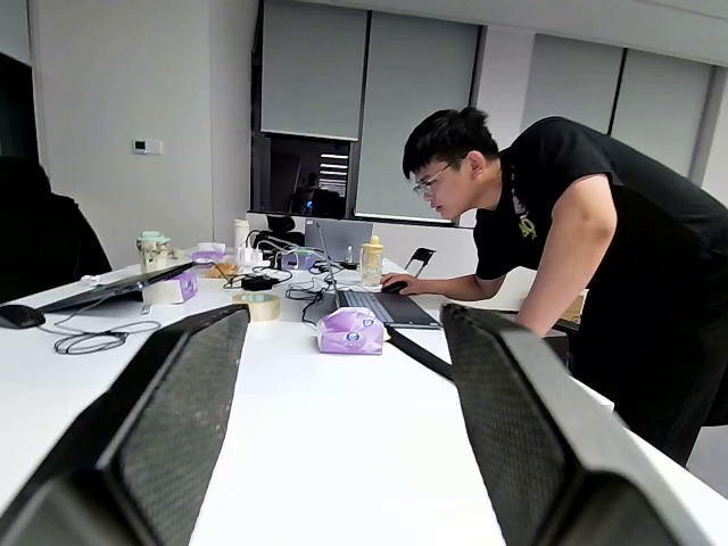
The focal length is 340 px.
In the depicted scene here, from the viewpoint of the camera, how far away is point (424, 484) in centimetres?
33.6

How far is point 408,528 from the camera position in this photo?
11.26 inches

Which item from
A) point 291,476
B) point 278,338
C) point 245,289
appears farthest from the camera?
point 245,289

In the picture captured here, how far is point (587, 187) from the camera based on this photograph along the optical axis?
625 millimetres

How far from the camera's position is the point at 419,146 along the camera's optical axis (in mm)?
836

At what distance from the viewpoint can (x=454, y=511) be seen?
0.31 meters

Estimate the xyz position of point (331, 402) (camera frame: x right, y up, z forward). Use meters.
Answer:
(-0.030, -0.148, 0.470)

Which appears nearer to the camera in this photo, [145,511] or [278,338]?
[145,511]

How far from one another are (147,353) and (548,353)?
0.08 m

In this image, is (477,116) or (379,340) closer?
(379,340)

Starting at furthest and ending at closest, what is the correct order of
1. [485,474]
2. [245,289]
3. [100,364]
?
[245,289] > [100,364] > [485,474]

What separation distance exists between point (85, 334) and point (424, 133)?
2.726 ft

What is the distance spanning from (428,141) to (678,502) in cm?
88.3

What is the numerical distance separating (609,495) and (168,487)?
6.8 cm

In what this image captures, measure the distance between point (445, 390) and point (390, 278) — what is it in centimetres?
69.2

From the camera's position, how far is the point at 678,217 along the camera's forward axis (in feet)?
2.00

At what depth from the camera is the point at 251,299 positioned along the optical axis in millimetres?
807

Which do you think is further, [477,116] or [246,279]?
[246,279]

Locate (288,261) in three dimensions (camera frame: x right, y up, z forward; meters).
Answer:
(-0.279, 0.140, 1.472)

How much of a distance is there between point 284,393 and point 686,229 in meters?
0.74

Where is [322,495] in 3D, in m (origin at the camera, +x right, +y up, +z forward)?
(-0.028, -0.183, 0.313)

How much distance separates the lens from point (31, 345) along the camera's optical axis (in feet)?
1.87

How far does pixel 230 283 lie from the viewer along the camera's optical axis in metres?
1.12
